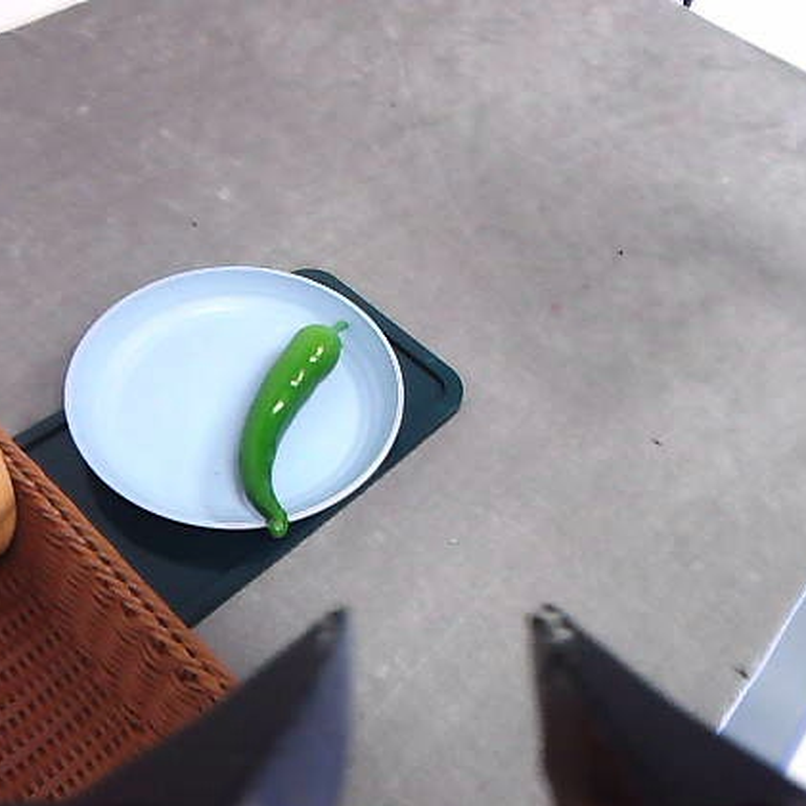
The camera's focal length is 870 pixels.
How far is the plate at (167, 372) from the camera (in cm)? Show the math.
True size ≈ 20.3 cm
Edges: (66, 398), (403, 398)
Apparent size = 403 - 66 = 337 px
Depth = focal length × true size / apparent size = 870 × 20.3 / 337 = 52.4 cm
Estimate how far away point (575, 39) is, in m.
0.858
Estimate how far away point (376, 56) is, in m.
0.797
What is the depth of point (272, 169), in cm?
69.2
